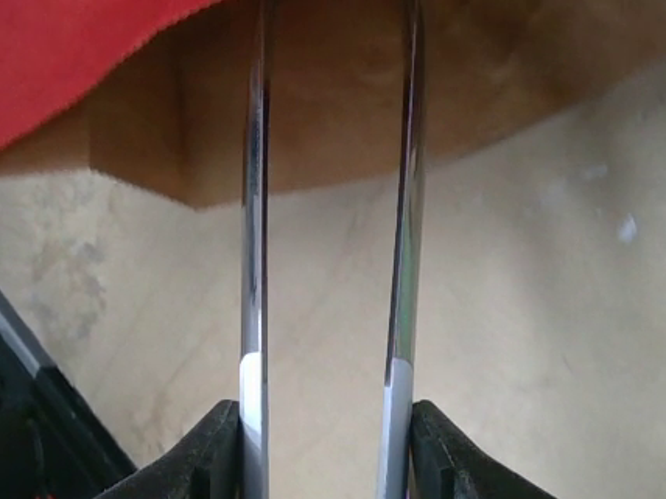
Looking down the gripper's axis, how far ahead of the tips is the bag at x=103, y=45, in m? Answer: 0.084 meters or so.
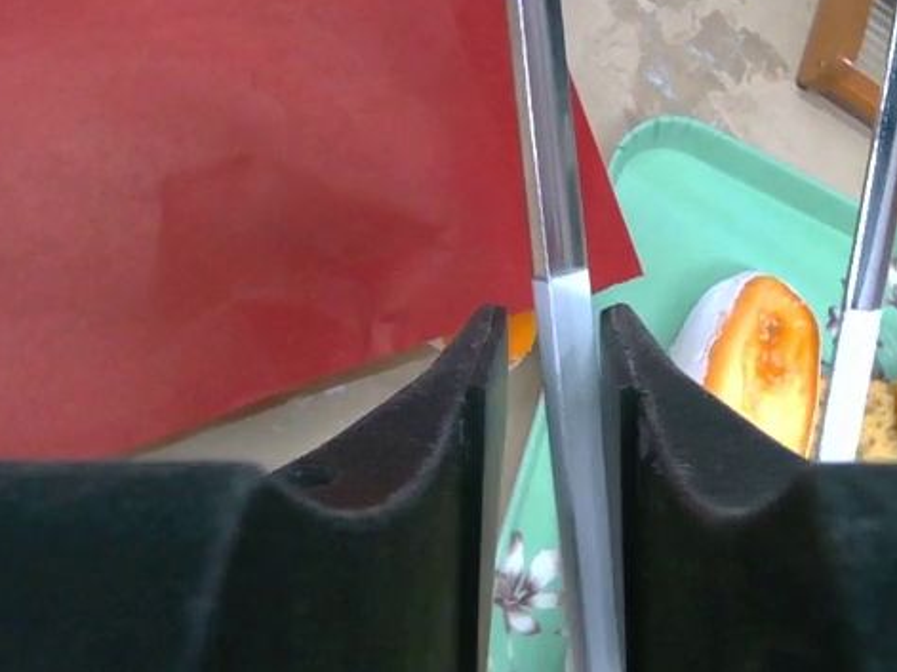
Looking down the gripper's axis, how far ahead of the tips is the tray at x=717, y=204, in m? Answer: 0.194 meters or so.
